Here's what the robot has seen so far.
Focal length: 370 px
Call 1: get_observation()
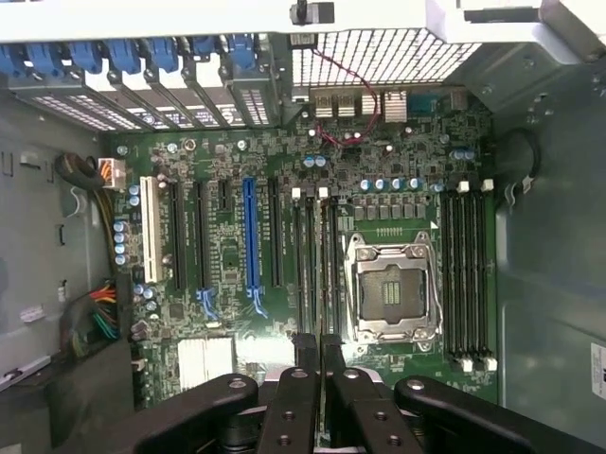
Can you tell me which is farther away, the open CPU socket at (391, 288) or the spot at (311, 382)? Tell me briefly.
the open CPU socket at (391, 288)
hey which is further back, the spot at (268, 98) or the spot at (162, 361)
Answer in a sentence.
The spot at (162, 361) is the more distant one.
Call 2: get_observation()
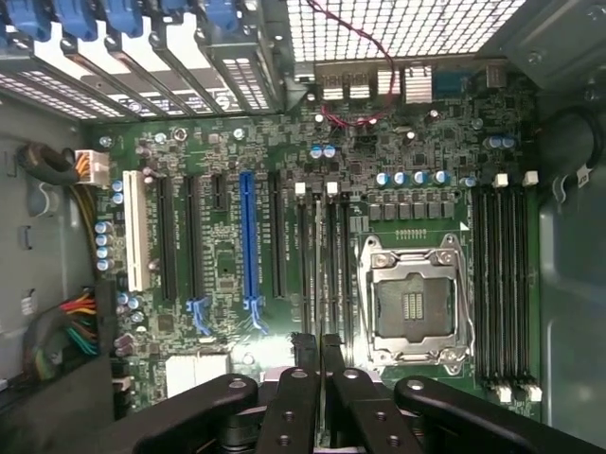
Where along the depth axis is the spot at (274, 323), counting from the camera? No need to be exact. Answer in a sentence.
It's about 277mm away.
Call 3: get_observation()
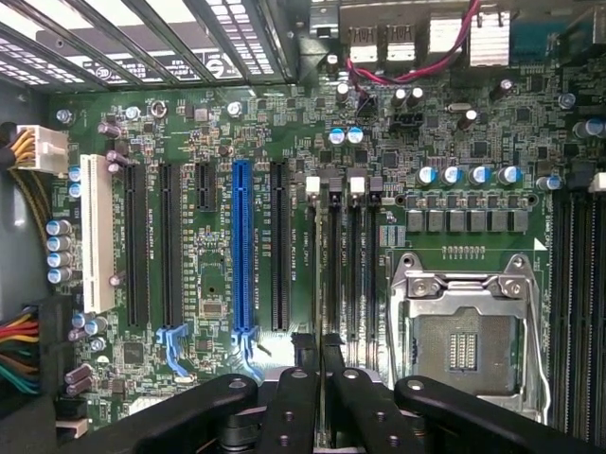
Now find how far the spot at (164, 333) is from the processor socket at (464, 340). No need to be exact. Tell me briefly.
Roughly 160mm in a straight line.
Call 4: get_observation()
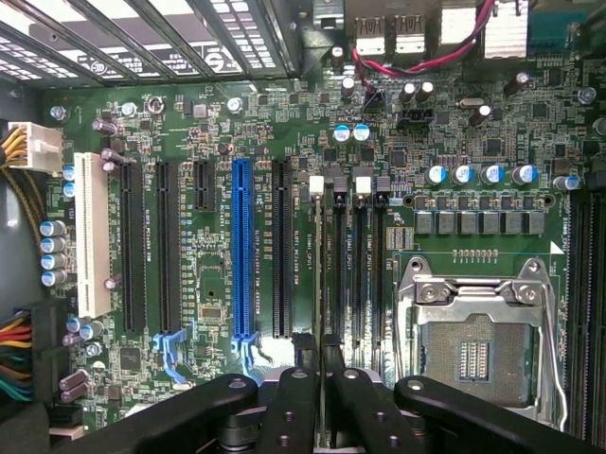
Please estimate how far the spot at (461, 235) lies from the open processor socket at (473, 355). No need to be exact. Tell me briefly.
61mm
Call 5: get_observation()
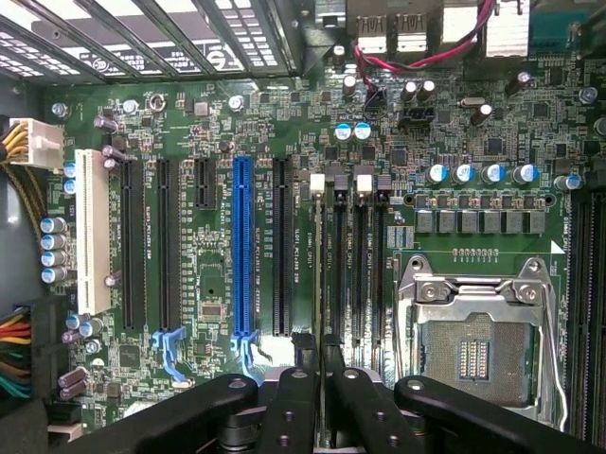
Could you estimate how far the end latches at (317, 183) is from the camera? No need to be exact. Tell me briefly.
Depth: 175mm.
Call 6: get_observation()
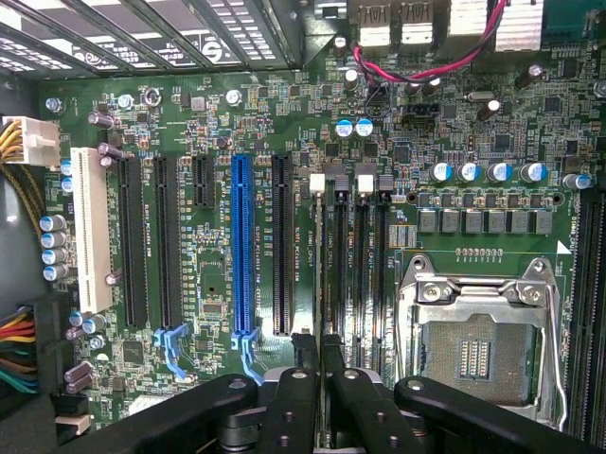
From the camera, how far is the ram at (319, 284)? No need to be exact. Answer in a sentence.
It's 185mm away.
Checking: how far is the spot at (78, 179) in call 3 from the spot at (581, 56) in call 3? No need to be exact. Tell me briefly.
Just about 271mm.
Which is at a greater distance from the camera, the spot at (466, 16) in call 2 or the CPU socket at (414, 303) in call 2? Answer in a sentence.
The CPU socket at (414, 303) in call 2 is the more distant one.
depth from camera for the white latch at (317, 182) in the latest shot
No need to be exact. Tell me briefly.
Looks like 170mm.
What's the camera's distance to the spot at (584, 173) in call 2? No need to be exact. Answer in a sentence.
It's 221mm away.
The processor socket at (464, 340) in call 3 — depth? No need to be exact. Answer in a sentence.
The processor socket at (464, 340) in call 3 sits about 195mm away.
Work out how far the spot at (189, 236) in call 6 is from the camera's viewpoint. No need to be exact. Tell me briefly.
200mm from the camera.
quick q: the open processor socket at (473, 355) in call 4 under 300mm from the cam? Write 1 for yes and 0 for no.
1
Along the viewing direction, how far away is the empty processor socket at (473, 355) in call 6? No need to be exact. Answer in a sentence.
The camera is 185mm from the empty processor socket at (473, 355) in call 6.
